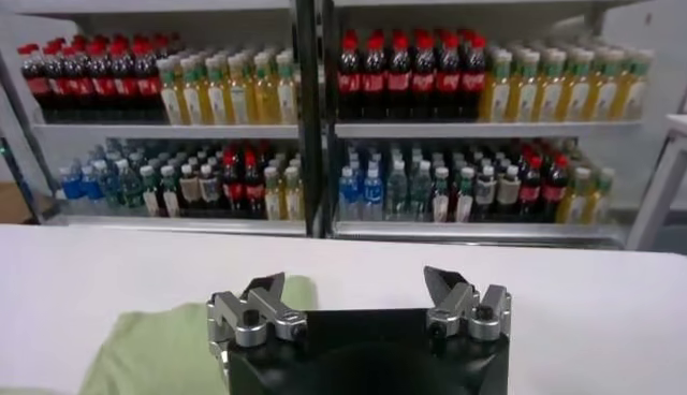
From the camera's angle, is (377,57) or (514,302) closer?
(514,302)

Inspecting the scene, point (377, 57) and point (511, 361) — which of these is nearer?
point (511, 361)

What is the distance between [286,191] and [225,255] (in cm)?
83.0

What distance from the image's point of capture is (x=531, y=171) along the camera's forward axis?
1.085 m

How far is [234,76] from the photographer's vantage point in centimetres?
104.4

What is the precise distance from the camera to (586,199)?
110.3 centimetres

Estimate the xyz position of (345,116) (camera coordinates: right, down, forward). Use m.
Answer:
(-0.007, -0.250, 1.067)

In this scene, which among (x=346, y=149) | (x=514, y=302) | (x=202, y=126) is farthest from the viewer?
(x=346, y=149)

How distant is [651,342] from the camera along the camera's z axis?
272mm

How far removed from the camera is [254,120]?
110.1 centimetres

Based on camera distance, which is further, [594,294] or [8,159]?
[8,159]

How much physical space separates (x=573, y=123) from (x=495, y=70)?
0.274 metres

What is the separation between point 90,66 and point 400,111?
0.945 m

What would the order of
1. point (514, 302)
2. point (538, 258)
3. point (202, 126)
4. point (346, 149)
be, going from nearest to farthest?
point (514, 302), point (538, 258), point (202, 126), point (346, 149)

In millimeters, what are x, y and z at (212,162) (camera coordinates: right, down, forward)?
(-467, -126, 1212)

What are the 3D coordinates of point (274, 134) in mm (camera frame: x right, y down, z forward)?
(-223, -196, 1072)

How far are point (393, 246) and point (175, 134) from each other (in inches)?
37.27

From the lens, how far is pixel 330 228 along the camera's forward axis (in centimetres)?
113.6

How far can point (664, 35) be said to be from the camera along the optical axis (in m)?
0.932

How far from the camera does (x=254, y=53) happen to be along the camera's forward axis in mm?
1116

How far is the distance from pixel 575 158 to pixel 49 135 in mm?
1727

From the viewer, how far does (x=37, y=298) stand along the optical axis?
1.060 feet

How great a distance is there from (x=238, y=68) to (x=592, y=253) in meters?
0.992
